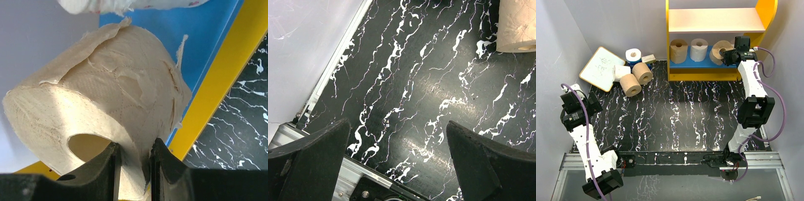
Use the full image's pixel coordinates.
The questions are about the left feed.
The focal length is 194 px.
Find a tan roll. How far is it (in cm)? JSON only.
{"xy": [103, 88], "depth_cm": 10.5}
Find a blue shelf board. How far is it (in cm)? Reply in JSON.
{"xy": [211, 34], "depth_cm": 18.2}
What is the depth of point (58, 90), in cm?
9.8
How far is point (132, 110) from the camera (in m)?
0.113
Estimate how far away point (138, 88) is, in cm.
11.9
